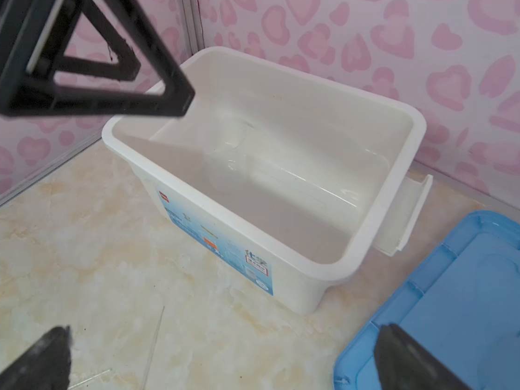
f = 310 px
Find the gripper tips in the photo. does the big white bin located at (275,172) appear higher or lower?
Higher

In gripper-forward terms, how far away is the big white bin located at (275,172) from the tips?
About 40.8 centimetres

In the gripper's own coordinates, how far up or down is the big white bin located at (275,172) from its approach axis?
Down by 16.2 centimetres

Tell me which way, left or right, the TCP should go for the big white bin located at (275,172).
Right

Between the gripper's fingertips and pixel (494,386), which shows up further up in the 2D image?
The gripper's fingertips

